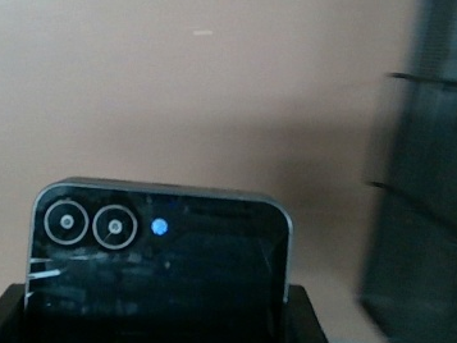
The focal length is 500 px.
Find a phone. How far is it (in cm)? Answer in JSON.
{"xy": [156, 292], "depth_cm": 13.4}
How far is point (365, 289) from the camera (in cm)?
40.5
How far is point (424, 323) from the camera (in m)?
0.34
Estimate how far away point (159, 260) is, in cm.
13.4
